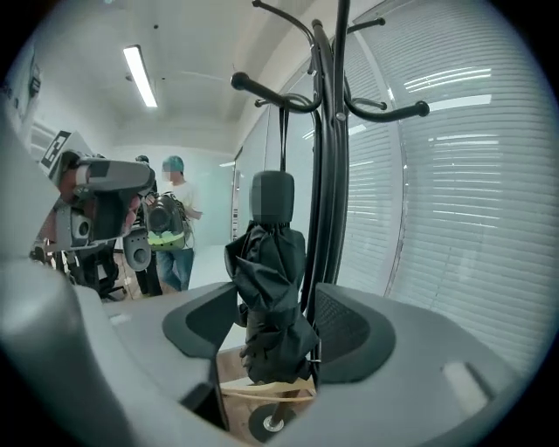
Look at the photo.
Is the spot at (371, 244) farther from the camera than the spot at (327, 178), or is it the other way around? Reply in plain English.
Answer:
Of the spot at (371, 244) and the spot at (327, 178), the one sitting further away is the spot at (371, 244).
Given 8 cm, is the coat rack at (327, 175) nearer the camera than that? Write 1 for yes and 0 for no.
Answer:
0
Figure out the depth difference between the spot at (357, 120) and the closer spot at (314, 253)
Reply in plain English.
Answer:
The extra depth of the spot at (357, 120) over the spot at (314, 253) is 27.9 cm.
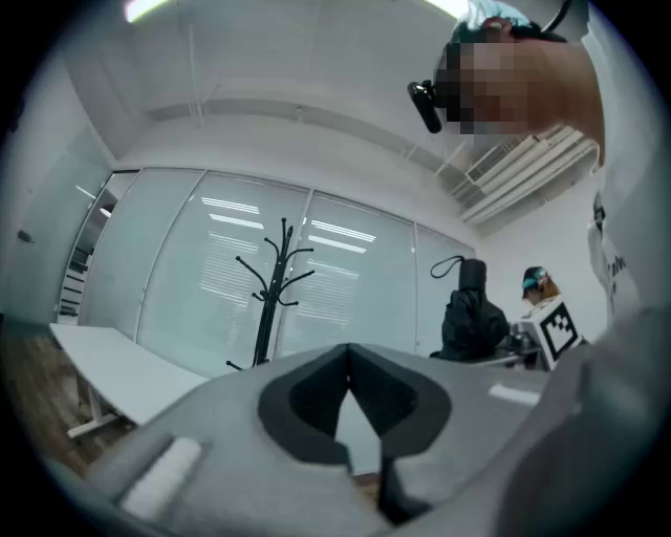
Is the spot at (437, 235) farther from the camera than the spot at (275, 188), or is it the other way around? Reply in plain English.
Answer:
Of the spot at (437, 235) and the spot at (275, 188), the one sitting further away is the spot at (437, 235).
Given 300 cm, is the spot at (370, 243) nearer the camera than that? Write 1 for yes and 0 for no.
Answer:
1
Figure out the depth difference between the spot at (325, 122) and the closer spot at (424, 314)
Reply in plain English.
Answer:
The extra depth of the spot at (325, 122) over the spot at (424, 314) is 45.0 cm.
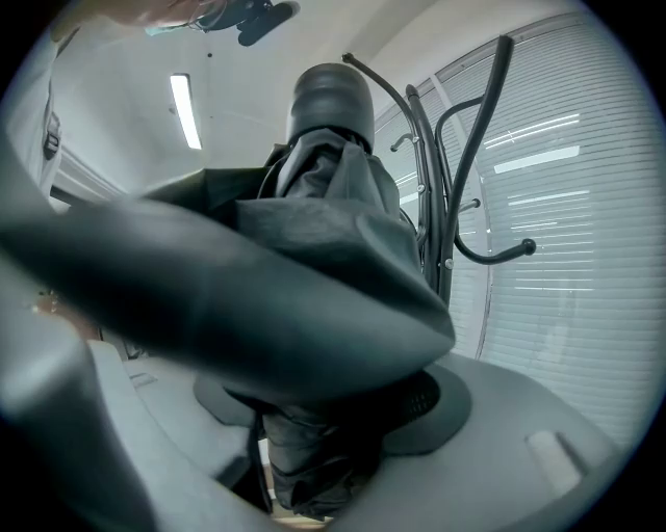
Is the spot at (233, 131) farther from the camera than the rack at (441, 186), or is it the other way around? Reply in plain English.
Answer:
Of the spot at (233, 131) and the rack at (441, 186), the one sitting further away is the spot at (233, 131).
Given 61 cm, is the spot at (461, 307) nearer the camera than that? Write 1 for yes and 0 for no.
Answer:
1
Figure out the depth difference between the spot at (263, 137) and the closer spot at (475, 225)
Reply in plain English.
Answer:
The extra depth of the spot at (263, 137) over the spot at (475, 225) is 140.8 cm.
